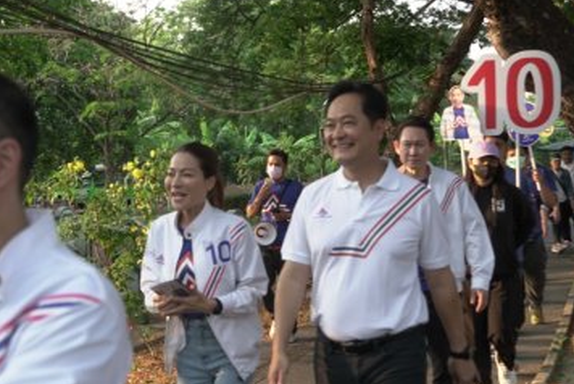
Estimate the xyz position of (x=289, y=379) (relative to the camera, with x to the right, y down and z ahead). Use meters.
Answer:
(0.02, 1.63, 9.37)

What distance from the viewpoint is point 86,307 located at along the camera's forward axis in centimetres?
165

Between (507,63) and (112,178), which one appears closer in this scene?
(507,63)

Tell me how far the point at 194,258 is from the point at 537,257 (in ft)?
19.4

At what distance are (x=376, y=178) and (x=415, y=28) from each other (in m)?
15.2

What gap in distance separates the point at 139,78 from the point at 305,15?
422 inches

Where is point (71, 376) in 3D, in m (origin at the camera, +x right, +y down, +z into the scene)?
(-0.32, 0.27, 1.58)

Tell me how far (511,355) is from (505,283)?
30.6 inches

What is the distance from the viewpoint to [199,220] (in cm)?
515

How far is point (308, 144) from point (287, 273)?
3389cm

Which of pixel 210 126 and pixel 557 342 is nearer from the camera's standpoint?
pixel 557 342

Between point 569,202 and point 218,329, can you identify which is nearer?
point 218,329

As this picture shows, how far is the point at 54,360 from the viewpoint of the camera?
1.58 metres

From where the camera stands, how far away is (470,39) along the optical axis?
14.3 metres

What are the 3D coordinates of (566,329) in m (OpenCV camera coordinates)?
(2.82, 1.40, 11.22)

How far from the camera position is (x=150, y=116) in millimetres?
33408

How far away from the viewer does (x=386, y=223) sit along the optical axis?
4.35m

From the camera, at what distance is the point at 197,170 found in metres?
5.09

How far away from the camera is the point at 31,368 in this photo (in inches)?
61.3

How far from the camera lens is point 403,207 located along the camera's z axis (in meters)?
4.38

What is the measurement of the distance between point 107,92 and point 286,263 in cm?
2583

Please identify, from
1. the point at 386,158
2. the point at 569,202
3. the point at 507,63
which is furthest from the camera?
the point at 569,202

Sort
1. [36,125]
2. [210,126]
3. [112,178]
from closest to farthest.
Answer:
[36,125] < [112,178] < [210,126]
